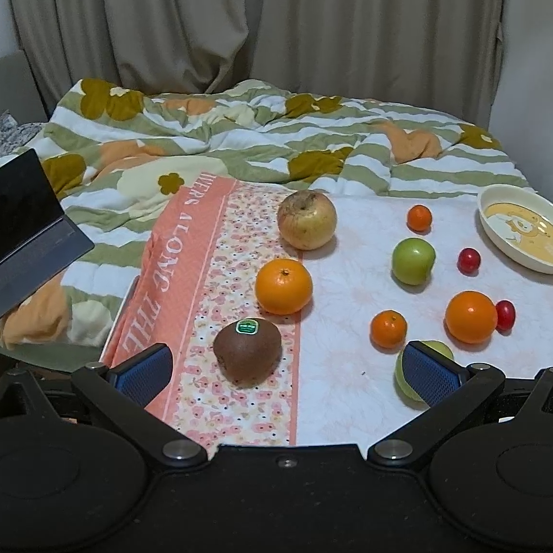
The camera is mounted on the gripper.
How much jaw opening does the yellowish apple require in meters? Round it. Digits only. 0.07
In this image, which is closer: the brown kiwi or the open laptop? brown kiwi
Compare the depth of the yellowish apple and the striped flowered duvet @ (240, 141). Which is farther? striped flowered duvet
